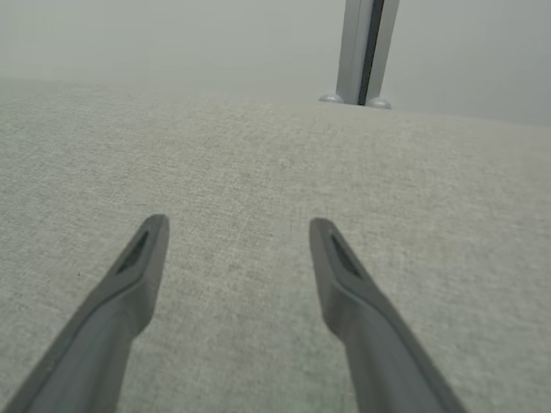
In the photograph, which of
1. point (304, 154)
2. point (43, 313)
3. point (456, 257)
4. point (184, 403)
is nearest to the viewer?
point (184, 403)

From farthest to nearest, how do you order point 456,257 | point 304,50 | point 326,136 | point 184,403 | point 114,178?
1. point 304,50
2. point 326,136
3. point 114,178
4. point 456,257
5. point 184,403

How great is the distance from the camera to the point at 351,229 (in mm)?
157

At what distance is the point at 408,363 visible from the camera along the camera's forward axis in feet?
0.220

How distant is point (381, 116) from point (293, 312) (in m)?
0.188

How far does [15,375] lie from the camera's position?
0.342 ft

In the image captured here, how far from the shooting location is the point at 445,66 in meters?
0.496

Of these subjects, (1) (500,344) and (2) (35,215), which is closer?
(1) (500,344)

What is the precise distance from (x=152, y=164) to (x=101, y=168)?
0.092 feet

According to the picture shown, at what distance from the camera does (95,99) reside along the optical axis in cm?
28.4

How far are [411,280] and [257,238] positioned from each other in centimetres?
6.1

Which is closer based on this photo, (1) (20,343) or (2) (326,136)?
(1) (20,343)

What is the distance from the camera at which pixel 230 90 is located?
0.603m

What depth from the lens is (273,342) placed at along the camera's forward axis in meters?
0.116

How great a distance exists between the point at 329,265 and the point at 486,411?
0.063 m

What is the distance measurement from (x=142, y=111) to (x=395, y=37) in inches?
14.90

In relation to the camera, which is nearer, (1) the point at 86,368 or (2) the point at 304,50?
(1) the point at 86,368

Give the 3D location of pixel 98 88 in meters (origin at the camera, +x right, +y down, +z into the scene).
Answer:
(-0.160, -0.108, 0.312)

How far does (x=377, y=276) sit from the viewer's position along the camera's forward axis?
0.450 ft

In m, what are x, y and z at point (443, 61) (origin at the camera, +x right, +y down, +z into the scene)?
(0.221, -0.192, 0.493)

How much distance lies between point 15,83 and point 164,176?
0.259 metres

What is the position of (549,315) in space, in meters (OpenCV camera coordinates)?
(0.092, 0.037, 0.127)

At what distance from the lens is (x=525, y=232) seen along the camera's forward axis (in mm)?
159
